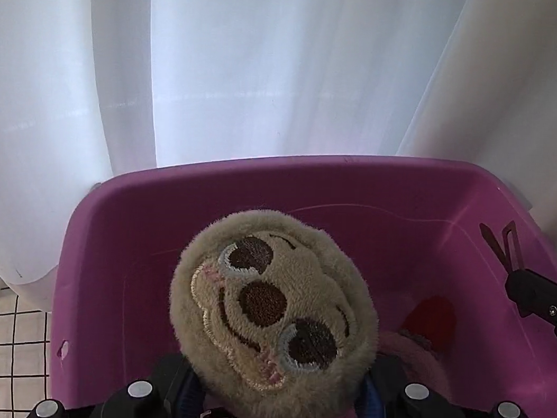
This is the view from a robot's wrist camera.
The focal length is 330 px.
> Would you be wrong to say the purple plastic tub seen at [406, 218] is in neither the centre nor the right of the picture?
Yes.
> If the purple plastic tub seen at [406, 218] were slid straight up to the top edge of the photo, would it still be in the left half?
No.
